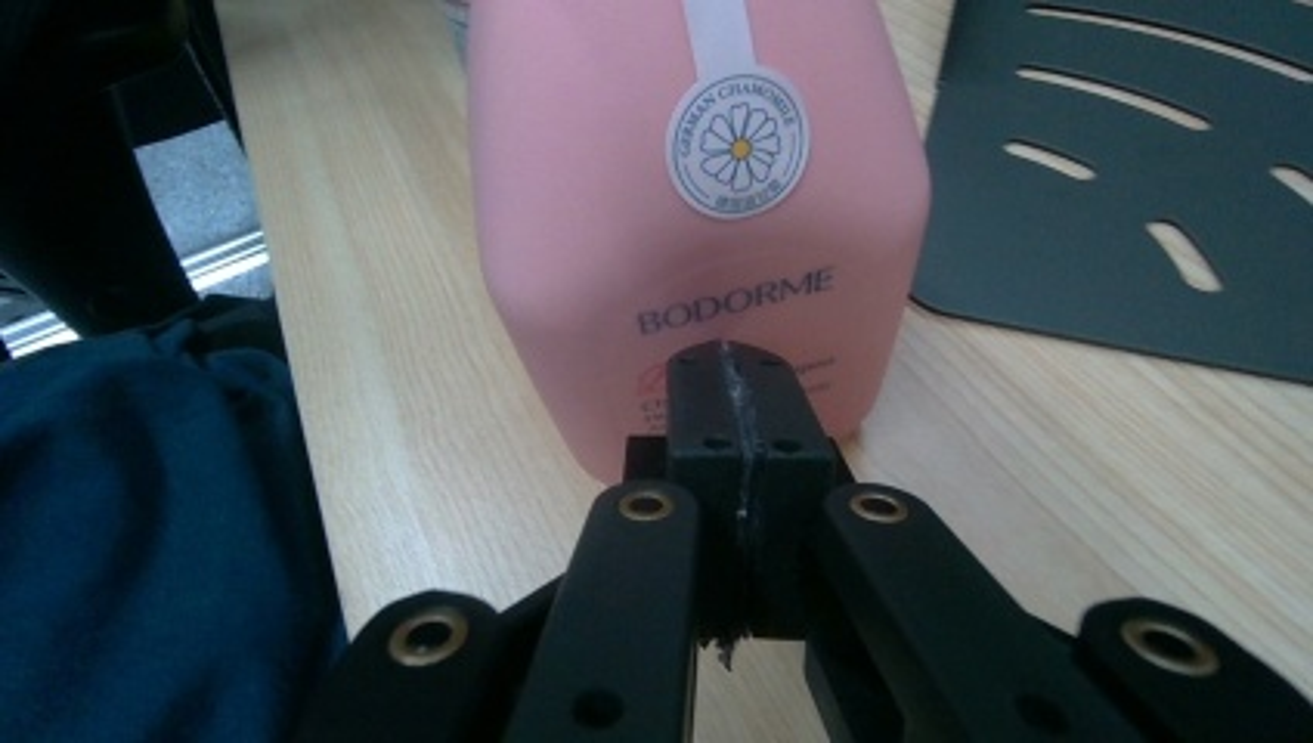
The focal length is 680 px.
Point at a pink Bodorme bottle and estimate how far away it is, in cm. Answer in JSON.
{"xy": [698, 202], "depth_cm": 8.8}
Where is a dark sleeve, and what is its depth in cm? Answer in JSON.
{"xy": [140, 527], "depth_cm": 17.3}
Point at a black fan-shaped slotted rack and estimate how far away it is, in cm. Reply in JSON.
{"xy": [1147, 187], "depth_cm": 18.1}
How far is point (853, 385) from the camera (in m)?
0.12
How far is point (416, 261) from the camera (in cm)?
20.5
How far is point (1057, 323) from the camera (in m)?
0.16
